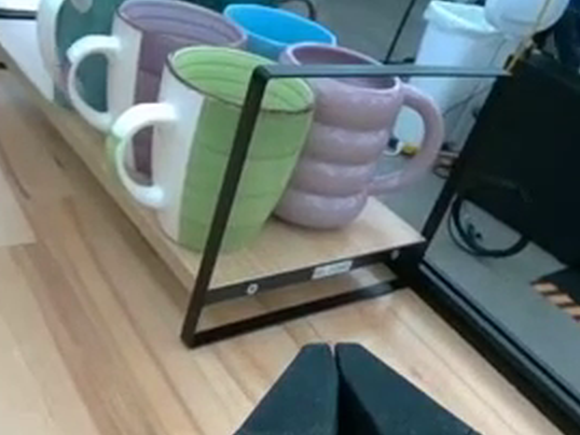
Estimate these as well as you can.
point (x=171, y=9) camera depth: 45cm
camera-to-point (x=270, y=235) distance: 46cm
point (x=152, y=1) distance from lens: 45cm
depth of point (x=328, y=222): 47cm
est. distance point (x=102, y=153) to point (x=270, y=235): 13cm
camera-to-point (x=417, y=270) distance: 54cm
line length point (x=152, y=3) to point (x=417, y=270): 27cm
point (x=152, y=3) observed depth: 45cm
